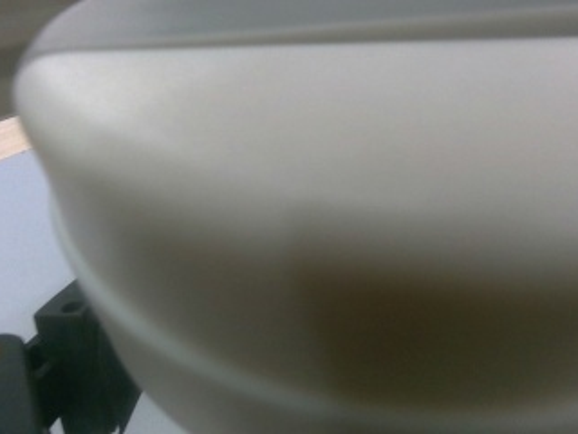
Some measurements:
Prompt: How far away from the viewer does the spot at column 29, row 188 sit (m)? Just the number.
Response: 0.213

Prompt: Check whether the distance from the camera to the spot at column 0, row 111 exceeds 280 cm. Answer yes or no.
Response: no

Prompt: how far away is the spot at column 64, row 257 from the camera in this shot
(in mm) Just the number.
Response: 172

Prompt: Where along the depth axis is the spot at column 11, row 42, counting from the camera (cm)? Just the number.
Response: 113.1

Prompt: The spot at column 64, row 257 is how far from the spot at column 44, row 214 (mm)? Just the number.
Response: 39

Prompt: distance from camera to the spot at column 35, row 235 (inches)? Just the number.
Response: 7.3

